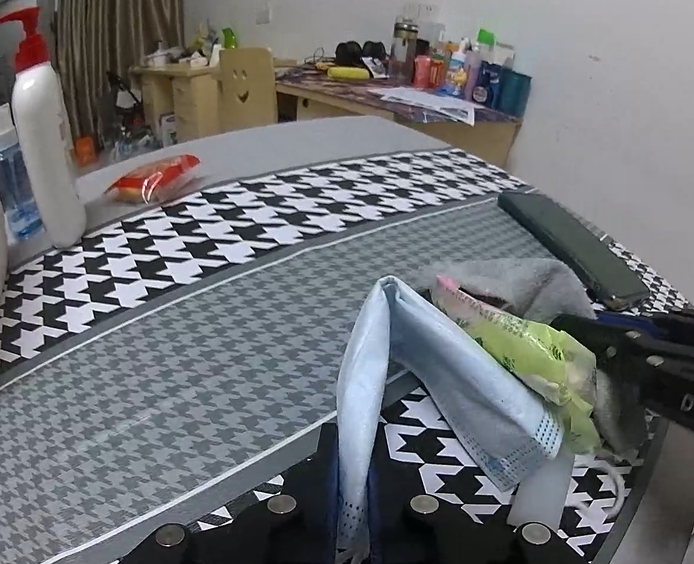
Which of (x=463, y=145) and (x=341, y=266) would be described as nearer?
(x=341, y=266)

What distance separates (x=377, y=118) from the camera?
545 mm

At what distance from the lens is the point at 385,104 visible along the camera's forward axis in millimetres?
666

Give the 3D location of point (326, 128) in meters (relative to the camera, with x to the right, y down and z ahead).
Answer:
(-0.028, -0.209, 0.460)

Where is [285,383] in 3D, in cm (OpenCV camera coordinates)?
(-2.6, 4.3, 14.9)

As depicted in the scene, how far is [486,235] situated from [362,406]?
21.3 cm

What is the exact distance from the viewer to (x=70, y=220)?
0.707ft

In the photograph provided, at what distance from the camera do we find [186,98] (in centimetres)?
148.4

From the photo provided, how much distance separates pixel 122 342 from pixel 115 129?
3.156 meters

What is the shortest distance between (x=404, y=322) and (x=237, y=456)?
0.080m

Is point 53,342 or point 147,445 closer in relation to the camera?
point 147,445

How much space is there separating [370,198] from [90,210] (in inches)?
9.78

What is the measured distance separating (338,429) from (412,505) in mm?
37

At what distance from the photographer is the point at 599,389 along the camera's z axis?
120mm

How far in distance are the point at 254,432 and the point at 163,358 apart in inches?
2.35

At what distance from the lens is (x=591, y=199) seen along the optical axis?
2.820 feet

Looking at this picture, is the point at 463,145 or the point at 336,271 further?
the point at 463,145

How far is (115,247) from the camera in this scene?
218 millimetres

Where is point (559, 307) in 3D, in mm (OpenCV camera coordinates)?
(101, 9, 152)

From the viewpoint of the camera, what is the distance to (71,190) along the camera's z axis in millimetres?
212

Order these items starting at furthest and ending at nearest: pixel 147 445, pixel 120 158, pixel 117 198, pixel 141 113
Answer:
pixel 141 113, pixel 120 158, pixel 117 198, pixel 147 445

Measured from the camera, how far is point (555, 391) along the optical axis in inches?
4.29

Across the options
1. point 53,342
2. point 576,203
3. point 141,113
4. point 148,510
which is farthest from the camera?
point 141,113
